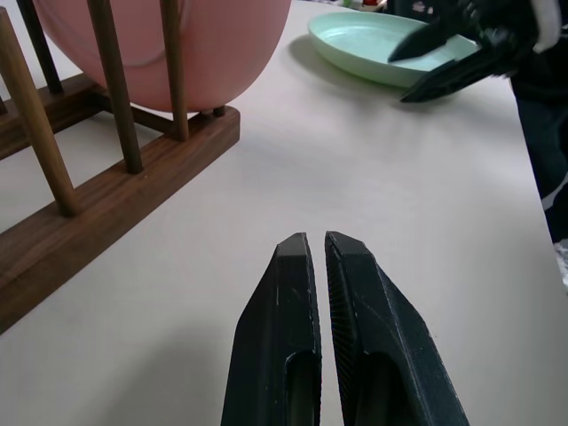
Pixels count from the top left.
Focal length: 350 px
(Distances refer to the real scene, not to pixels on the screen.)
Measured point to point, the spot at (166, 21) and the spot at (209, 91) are 2 inches apart.
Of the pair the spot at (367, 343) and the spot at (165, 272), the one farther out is the spot at (165, 272).
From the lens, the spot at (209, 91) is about 8 inches away.
